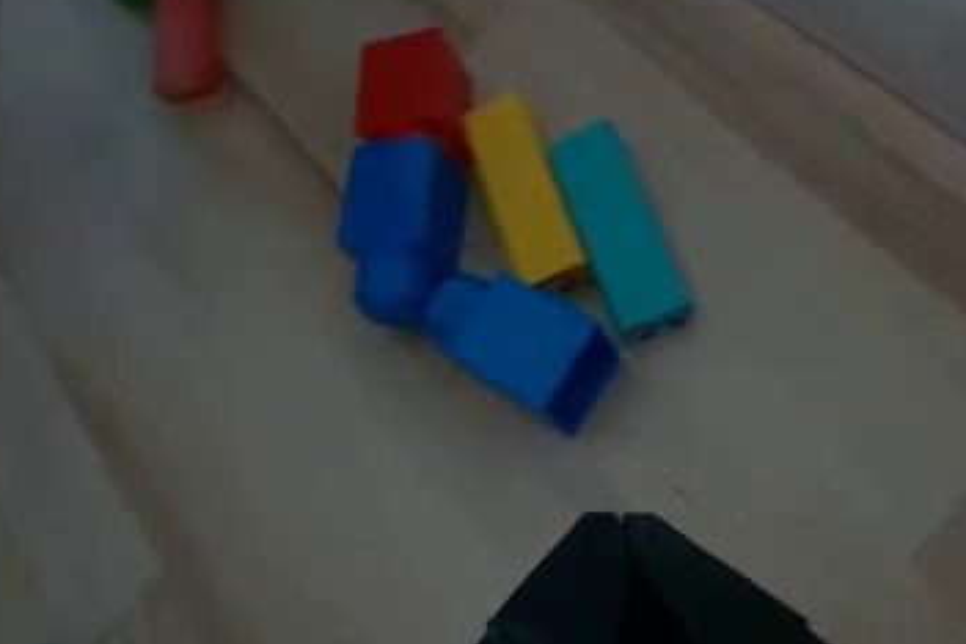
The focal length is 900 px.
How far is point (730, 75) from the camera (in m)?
0.309
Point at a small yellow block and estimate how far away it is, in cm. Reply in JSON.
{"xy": [535, 224], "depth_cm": 29.7}
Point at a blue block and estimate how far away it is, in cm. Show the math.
Position in the image: (615, 213)
Edge pixels: (584, 245), (656, 217)
Size in the image = sqrt((656 - 584)^2 + (245 - 217)^2) = 77 px
Physical size ≈ 2.5 cm
Depth = focal length * physical size / size in the image = 900 * 2.5 / 77 = 29.2 cm
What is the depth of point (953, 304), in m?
0.262
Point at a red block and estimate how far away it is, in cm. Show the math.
Position in the image: (416, 89)
Edge pixels: (361, 88), (471, 98)
Size in the image = sqrt((471 - 361)^2 + (98 - 88)^2) = 110 px
Physical size ≈ 3.9 cm
Depth = focal length * physical size / size in the image = 900 * 3.9 / 110 = 31.9 cm
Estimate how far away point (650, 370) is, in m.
0.285
